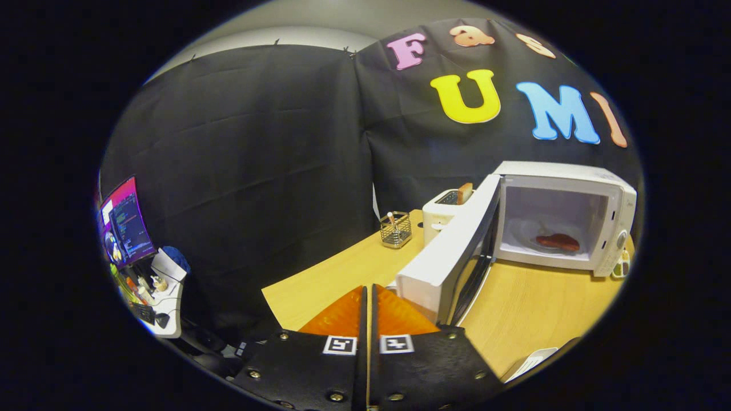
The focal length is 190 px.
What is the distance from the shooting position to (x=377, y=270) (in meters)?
0.501

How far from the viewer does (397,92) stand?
2.629ft

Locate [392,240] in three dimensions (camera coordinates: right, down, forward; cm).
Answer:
(7.0, 10.1, 60.8)

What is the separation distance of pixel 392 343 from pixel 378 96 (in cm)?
116.9

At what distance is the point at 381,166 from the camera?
1052 mm

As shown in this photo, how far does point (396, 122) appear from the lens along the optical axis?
2.899 ft

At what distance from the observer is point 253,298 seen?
0.754 metres

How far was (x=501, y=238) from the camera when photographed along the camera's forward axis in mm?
352

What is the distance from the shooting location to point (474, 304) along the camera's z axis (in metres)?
0.284

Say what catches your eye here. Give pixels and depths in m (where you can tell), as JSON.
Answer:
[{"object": "monitor", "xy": [125, 221]}, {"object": "white microwave", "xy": [571, 217]}, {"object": "small wire basket", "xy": [396, 229]}, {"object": "white toaster", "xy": [442, 214], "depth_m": 0.412}, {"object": "wooden table", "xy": [531, 308]}]

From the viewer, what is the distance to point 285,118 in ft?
2.351

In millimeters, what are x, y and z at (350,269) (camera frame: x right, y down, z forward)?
(-60, 194, 540)

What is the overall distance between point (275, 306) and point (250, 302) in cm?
57.5

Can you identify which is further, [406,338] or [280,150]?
[280,150]

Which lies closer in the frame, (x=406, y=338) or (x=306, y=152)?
(x=406, y=338)

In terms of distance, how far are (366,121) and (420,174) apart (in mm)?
492

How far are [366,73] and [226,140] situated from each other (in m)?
0.920

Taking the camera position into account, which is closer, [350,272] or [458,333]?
[458,333]
